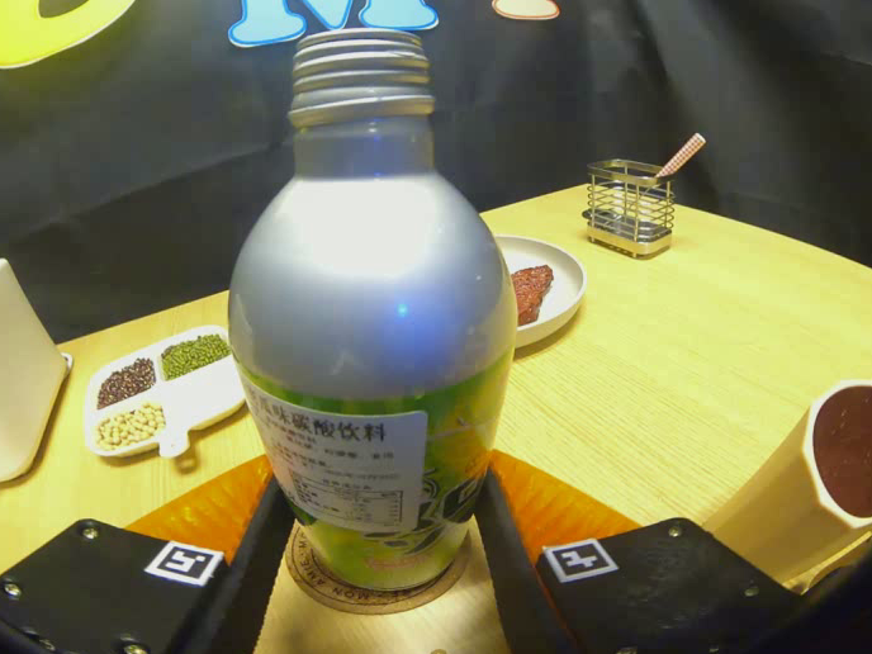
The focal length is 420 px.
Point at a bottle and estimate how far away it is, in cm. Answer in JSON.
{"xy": [370, 297], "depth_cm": 6.9}
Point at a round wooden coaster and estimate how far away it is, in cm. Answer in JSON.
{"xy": [365, 601], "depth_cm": 11.5}
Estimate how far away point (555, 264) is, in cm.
37.6
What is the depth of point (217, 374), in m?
0.307
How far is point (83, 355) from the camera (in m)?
0.378
